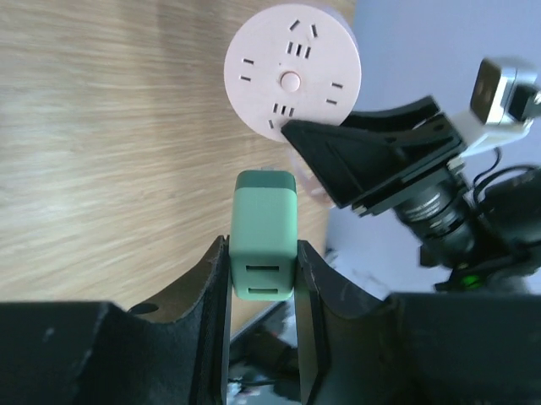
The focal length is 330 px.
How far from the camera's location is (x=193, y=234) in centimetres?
37.9

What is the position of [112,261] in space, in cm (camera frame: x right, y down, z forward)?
(-14.4, 5.2, 30.0)

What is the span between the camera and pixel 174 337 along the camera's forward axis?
50 millimetres

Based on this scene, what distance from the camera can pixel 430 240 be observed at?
0.29 metres

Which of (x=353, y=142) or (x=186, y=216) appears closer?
(x=353, y=142)

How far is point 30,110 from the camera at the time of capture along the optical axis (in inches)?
8.61

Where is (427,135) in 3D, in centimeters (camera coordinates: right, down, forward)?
(10.9, -4.8, 23.0)

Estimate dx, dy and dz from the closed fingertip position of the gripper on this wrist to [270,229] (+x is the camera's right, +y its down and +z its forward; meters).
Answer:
(0.003, -0.009, -0.025)

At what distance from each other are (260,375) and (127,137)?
0.39 meters

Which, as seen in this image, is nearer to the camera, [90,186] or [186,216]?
[90,186]

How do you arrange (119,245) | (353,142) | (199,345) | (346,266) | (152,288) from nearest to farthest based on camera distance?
(199,345)
(353,142)
(119,245)
(152,288)
(346,266)

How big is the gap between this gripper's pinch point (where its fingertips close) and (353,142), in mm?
132

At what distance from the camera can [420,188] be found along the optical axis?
0.812ft

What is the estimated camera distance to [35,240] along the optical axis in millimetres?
241

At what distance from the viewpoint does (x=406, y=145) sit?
234 millimetres

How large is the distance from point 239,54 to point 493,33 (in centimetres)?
46.2

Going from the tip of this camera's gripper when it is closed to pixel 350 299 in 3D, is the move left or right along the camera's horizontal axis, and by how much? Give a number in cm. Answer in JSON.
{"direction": "right", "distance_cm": 2.2}

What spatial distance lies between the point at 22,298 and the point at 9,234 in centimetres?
5.2

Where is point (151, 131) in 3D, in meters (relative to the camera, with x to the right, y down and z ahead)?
(-0.108, -0.066, 0.298)

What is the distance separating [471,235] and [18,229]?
35.2 centimetres

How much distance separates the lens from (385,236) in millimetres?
689

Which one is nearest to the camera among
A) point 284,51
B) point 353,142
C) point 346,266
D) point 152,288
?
point 284,51

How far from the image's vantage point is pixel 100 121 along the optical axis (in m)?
0.26

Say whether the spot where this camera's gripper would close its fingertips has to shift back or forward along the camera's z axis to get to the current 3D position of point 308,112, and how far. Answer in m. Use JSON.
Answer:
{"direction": "forward", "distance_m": 0.098}

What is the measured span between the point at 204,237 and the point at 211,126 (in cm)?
13.0

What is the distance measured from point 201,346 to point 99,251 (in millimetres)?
259

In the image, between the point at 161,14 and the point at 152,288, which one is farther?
the point at 152,288
